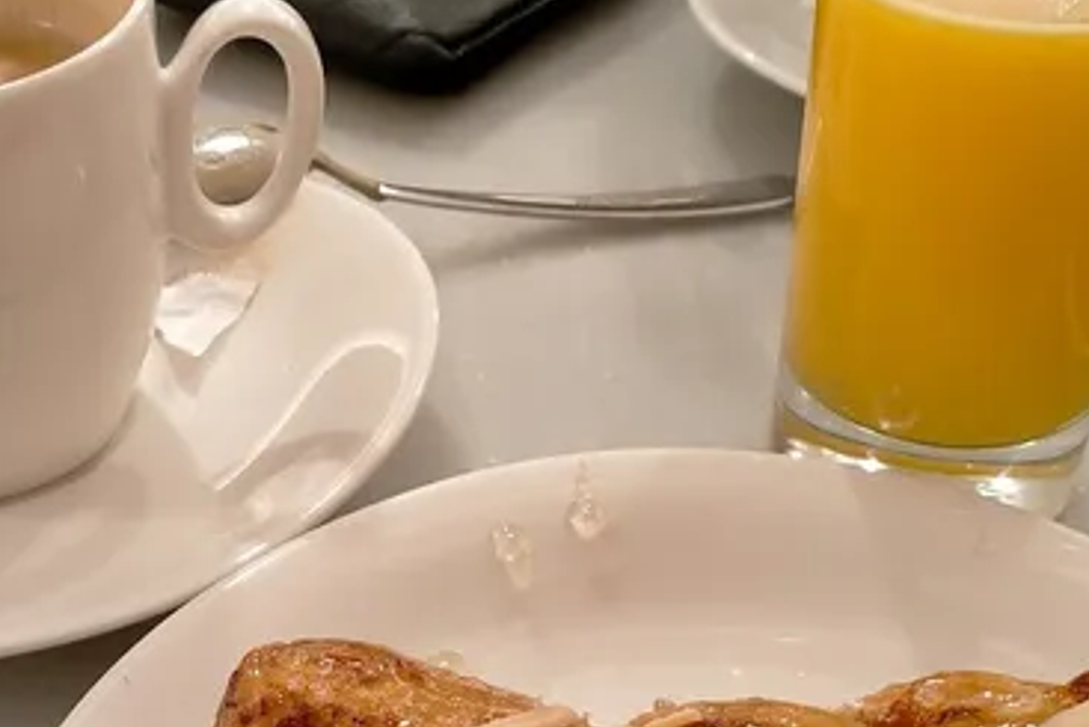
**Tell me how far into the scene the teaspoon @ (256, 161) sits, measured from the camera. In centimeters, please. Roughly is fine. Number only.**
38

